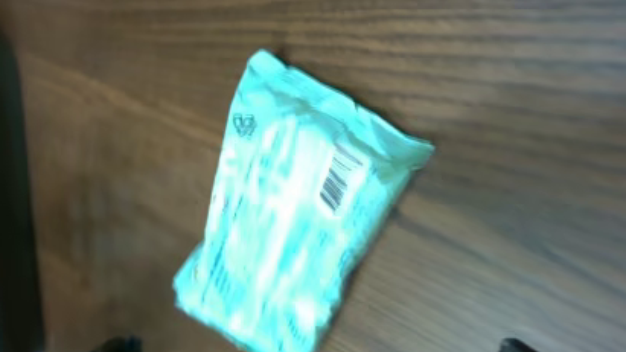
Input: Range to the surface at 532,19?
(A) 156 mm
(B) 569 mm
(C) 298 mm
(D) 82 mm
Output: A
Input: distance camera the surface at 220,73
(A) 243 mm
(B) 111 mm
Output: A
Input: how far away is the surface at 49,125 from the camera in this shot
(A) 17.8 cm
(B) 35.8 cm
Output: B
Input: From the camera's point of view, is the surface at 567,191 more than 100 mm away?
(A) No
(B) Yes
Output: B
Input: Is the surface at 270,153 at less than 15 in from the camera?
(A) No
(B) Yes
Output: B
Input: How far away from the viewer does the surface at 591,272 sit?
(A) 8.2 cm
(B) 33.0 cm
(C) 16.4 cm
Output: C
